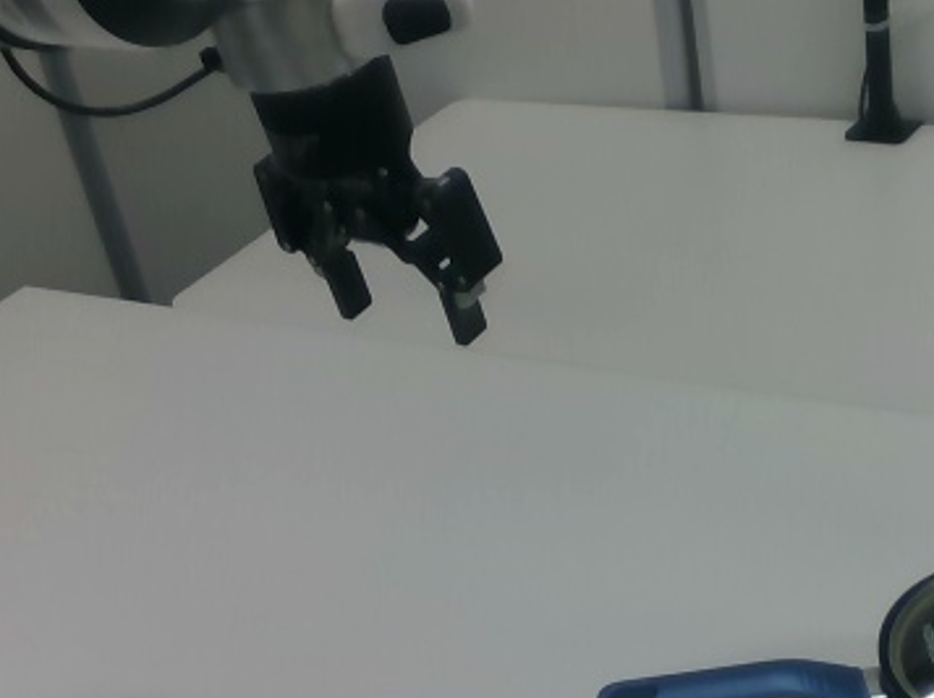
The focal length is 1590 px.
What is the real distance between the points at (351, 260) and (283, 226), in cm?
4.4
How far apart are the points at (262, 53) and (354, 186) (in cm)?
9.8
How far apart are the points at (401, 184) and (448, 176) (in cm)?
3.0
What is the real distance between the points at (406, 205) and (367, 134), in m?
0.044
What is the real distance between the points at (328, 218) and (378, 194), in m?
0.041
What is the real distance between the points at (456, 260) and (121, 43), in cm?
21.0
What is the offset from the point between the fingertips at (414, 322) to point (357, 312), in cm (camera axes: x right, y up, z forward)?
-3.8, 0.8, 2.2
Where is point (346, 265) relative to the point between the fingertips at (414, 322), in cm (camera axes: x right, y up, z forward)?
-4.1, 3.4, 0.7
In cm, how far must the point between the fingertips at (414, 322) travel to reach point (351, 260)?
5.5
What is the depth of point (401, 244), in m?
0.853
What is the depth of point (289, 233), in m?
0.917
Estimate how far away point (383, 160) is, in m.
0.829
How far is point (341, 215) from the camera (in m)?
0.878
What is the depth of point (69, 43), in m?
0.715
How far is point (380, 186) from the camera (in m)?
0.842
